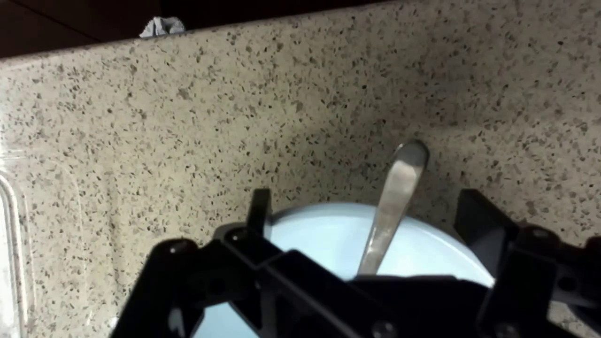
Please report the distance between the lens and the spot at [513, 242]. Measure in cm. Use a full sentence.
As far as I can tell, the spot at [513, 242] is 11.2cm from the camera.
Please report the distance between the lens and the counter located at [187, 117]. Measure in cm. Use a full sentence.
As far as I can tell, the counter located at [187, 117] is 24.4cm from the camera.
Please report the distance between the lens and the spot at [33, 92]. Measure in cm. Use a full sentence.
As far as I can tell, the spot at [33, 92] is 25.5cm from the camera.
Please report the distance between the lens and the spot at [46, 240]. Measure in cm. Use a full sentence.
As far as I can tell, the spot at [46, 240] is 25.9cm from the camera.
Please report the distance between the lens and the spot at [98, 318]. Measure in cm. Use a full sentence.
As far as I can tell, the spot at [98, 318] is 25.7cm from the camera.
